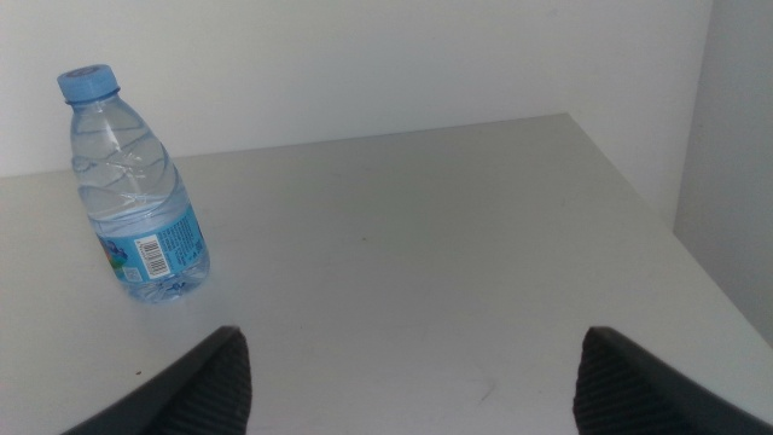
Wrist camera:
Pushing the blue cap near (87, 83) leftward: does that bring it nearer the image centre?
No.
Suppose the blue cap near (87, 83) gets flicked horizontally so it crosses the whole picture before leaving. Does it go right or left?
Right.
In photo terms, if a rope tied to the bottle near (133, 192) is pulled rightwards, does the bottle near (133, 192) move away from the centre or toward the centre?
Toward the centre.
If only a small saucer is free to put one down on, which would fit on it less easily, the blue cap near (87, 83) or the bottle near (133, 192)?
The bottle.
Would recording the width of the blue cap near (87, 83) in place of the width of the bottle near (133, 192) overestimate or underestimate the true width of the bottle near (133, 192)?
Underestimate.
